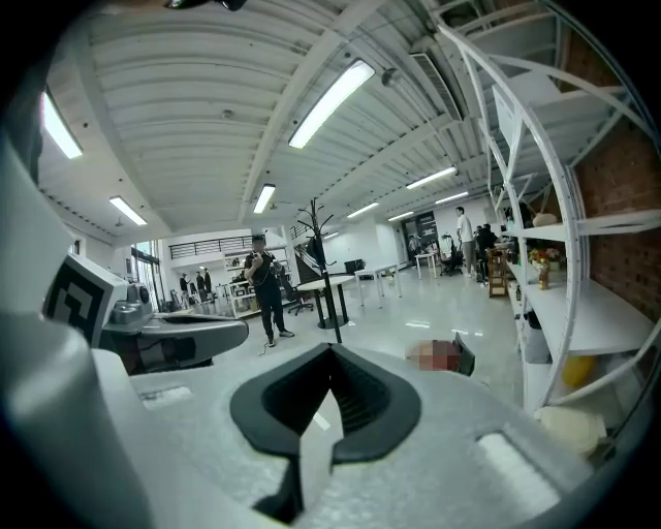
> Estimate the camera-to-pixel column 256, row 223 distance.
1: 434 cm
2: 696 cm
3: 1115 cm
1: 434 cm
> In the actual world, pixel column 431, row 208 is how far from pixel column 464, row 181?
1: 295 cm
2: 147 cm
2: 147 cm
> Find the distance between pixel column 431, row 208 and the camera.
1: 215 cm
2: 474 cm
2: 474 cm
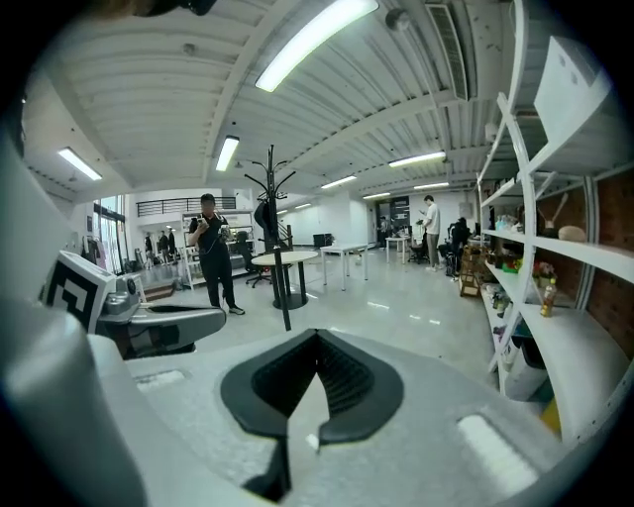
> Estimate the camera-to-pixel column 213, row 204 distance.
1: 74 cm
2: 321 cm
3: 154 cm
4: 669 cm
3: 154 cm
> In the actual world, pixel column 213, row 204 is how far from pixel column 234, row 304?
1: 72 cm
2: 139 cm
2: 139 cm
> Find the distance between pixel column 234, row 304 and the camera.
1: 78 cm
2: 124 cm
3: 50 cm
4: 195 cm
4: 195 cm
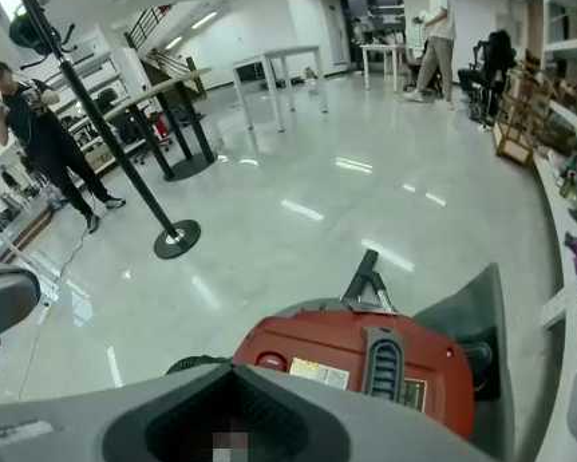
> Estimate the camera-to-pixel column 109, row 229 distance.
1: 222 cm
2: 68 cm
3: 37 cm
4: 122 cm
4: 122 cm
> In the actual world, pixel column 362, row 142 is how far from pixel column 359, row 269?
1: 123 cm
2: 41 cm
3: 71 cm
1: 123 cm
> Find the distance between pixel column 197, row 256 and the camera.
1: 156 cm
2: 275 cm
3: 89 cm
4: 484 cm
3: 89 cm
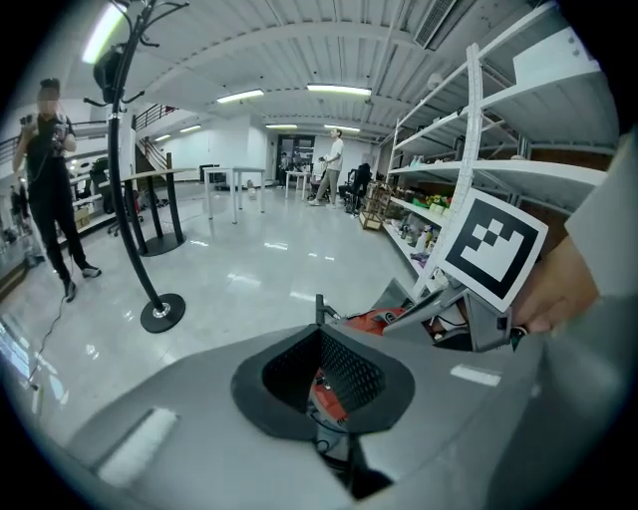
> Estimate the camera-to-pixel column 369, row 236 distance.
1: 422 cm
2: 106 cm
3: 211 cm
3: 211 cm
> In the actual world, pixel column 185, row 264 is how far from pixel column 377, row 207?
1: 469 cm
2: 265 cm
2: 265 cm
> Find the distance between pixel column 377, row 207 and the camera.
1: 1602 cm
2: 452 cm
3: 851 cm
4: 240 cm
4: 240 cm
